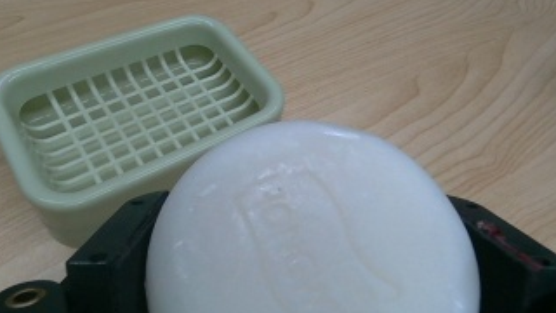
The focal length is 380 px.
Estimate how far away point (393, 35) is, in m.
0.269
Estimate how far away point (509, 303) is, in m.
0.069
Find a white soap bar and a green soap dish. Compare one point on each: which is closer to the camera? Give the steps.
White soap bar: pixel (313, 277), depth ≈ 6.6 cm
Green soap dish: pixel (108, 112), depth ≈ 18.4 cm
Comparison: 6.6 < 18.4
Closer to the camera: white soap bar
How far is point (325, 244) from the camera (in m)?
0.068
